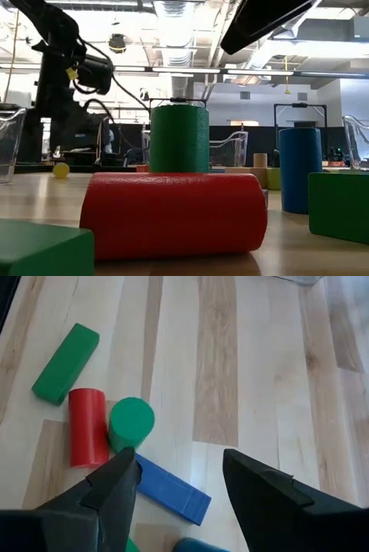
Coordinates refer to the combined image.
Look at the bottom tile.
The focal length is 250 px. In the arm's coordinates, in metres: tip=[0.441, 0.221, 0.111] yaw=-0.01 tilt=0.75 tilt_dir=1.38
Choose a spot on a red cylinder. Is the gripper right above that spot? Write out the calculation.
Red cylinder: pixel (87, 425)
Where the gripper would land: (151, 482)
Error right in the image ≈ -0.052 m
Error up in the image ≈ 0.037 m
Image right, in the arm's axes = (cos(yaw), sin(yaw)) = (cos(-0.01), sin(-0.01)) = (1.000, -0.010)
Image up, in the arm's axes = (-sin(yaw), cos(yaw)) = (0.010, 1.000)
Move = error right · image right + error up · image up = -0.052 · (1.000, -0.010) + 0.037 · (0.010, 1.000) = (-0.052, 0.038) m
New position = tip + move = (0.441, 0.221) + (-0.052, 0.038) = (0.389, 0.259) m
Distance to move = √((-0.052)² + 0.038²) = 0.064 m
Lined up (within 0.02 m)? 0.064 ≥ 0.02, so no
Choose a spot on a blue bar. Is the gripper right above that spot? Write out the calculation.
Blue bar: pixel (170, 489)
Where the gripper would land: (151, 482)
Error right in the image ≈ 0.015 m
Error up in the image ≈ -0.006 m
Image right, in the arm's axes = (cos(yaw), sin(yaw)) = (cos(-0.01), sin(-0.01)) = (1.000, -0.010)
Image up, in the arm's axes = (-sin(yaw), cos(yaw)) = (0.010, 1.000)
Move = error right · image right + error up · image up = 0.015 · (1.000, -0.010) + (-0.006) · (0.010, 1.000) = (0.015, -0.006) m
New position = tip + move = (0.441, 0.221) + (0.015, -0.006) = (0.456, 0.215) m
Distance to move = √(0.015² + (-0.006)²) = 0.016 m
Lined up (within 0.02 m)? 0.016 < 0.02, so yes
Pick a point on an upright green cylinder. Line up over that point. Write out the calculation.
Upright green cylinder: pixel (132, 421)
Where the gripper would land: (151, 482)
Error right in the image ≈ -0.020 m
Error up in the image ≈ 0.032 m
Image right, in the arm's axes = (cos(yaw), sin(yaw)) = (cos(-0.01), sin(-0.01)) = (1.000, -0.010)
Image up, in the arm's axes = (-sin(yaw), cos(yaw)) = (0.010, 1.000)
Move = error right · image right + error up · image up = -0.020 · (1.000, -0.010) + 0.032 · (0.010, 1.000) = (-0.020, 0.032) m
New position = tip + move = (0.441, 0.221) + (-0.020, 0.032) = (0.421, 0.253) m
Distance to move = √((-0.020)² + 0.032²) = 0.038 m
Already lined up (within 0.02 m)? 0.038 ≥ 0.02, so no
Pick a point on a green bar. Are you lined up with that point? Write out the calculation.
Green bar: pixel (66, 362)
Where the gripper would land: (151, 482)
Error right in the image ≈ -0.076 m
Error up in the image ≈ 0.096 m
Image right, in the arm's axes = (cos(yaw), sin(yaw)) = (cos(-0.01), sin(-0.01)) = (1.000, -0.010)
Image up, in the arm's axes = (-sin(yaw), cos(yaw)) = (0.010, 1.000)
Move = error right · image right + error up · image up = -0.076 · (1.000, -0.010) + 0.096 · (0.010, 1.000) = (-0.075, 0.097) m
New position = tip + move = (0.441, 0.221) + (-0.075, 0.097) = (0.366, 0.318) m
Distance to move = √((-0.075)² + 0.097²) = 0.123 m
Lined up (within 0.02 m)? 0.123 ≥ 0.02, so no
